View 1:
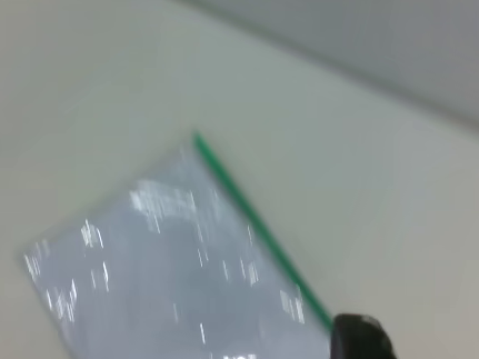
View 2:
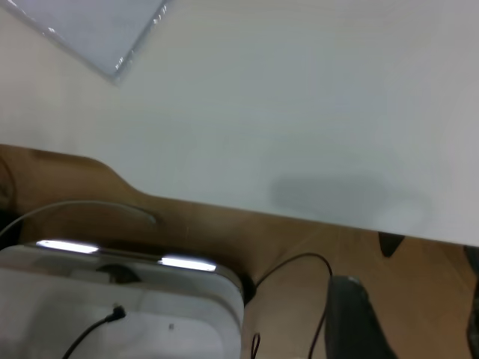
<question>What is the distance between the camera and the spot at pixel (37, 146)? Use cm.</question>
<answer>approximately 41.9 cm</answer>
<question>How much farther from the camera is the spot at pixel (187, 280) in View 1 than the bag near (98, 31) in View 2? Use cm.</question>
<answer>17.4 cm</answer>
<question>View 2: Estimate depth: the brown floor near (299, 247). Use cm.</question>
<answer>approximately 107.0 cm</answer>
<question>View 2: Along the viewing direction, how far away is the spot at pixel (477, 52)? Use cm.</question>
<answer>approximately 40.1 cm</answer>
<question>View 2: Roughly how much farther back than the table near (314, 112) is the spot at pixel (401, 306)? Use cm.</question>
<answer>approximately 67.3 cm</answer>
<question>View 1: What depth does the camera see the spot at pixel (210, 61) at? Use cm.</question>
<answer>approximately 68.4 cm</answer>
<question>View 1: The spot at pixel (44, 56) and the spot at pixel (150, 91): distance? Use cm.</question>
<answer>approximately 12.2 cm</answer>
